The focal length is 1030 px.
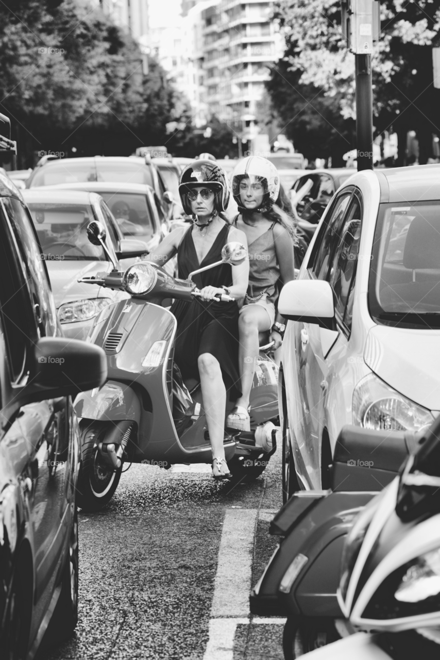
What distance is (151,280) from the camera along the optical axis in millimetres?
5473

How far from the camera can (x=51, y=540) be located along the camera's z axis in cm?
325

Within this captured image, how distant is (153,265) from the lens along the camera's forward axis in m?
5.54

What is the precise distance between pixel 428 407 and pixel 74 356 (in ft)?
3.87

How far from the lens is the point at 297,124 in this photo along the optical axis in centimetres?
5862

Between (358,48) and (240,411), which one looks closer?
(240,411)

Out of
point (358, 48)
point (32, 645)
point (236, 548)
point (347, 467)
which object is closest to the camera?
point (347, 467)

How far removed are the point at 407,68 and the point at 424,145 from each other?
7.65 m

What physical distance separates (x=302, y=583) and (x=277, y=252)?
448 cm

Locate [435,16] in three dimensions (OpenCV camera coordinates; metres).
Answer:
(5.93, -8.61, 28.41)

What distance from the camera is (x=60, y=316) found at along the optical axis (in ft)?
26.9

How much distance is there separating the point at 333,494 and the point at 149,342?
3487 millimetres

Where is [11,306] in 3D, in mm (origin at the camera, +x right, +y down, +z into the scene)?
(-652, -73, 3223)

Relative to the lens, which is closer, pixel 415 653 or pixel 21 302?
pixel 415 653

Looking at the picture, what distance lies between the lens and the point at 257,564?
471 cm

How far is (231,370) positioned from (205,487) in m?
0.84

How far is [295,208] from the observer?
16.2 m

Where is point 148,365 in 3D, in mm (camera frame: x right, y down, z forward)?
(-387, 194, 5605)

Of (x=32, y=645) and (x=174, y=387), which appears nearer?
(x=32, y=645)

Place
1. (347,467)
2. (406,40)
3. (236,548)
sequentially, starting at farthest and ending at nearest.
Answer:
1. (406,40)
2. (236,548)
3. (347,467)

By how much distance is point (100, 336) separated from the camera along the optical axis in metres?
5.77

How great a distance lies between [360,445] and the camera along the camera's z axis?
2387mm

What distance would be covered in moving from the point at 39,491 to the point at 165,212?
39.0ft
